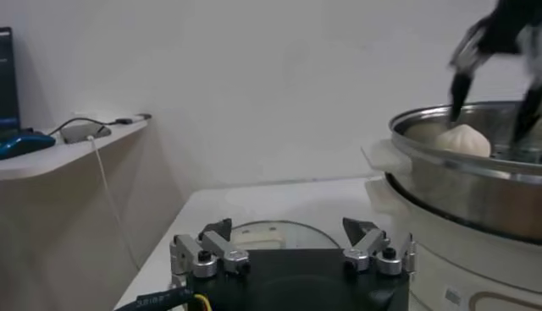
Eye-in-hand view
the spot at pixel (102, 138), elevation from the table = 20.5 cm
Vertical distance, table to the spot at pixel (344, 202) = 0.0 cm
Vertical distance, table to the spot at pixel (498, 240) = 14.9 cm
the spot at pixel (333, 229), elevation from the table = 0.0 cm
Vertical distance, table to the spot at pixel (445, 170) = 20.3 cm
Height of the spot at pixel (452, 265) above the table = 9.3 cm
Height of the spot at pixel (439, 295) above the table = 4.6 cm
